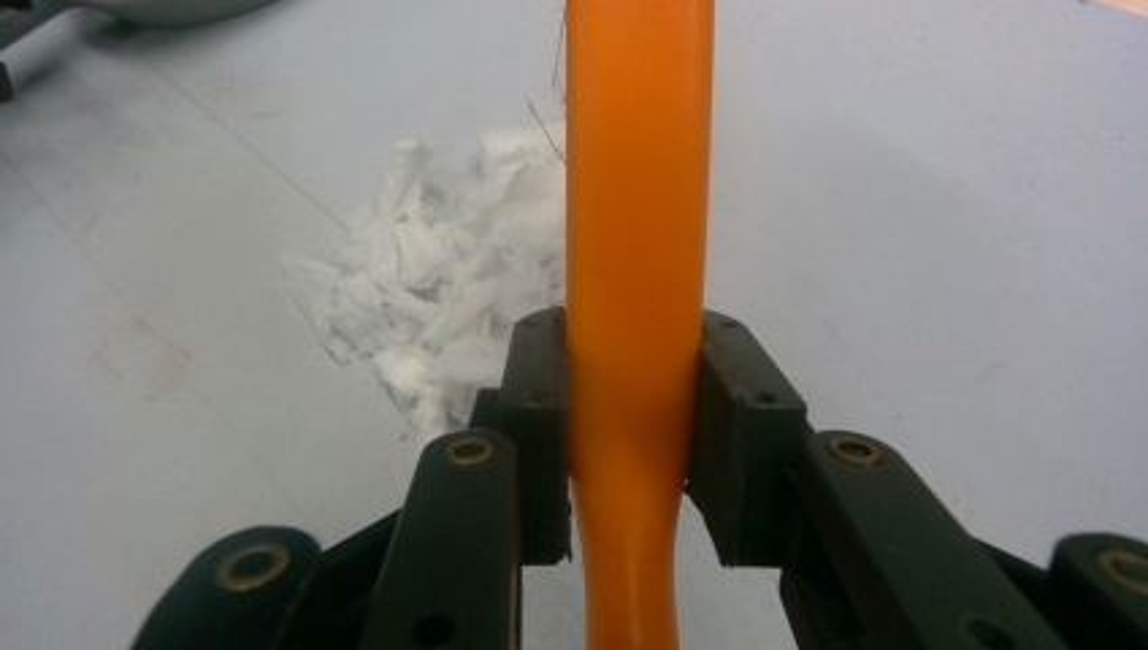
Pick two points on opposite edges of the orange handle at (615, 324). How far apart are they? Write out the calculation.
Real span ≈ 2.0 cm
Edge pixels: (567, 324), (699, 325)
Span in pixels = √((699 − 567)² + (325 − 324)²) = 132 px
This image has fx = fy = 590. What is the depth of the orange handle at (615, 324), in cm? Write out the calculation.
Distance from the camera = focal length × real span / span in pixels = 590 × 2.0 / 132 = 8.9 cm
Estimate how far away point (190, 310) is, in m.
0.26
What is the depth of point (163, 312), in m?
0.26
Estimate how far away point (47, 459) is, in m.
0.24
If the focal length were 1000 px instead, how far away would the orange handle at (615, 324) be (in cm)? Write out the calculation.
Distance from the camera = focal length × real span / span in pixels = 1000 × 2.0 / 132 = 15.2 cm
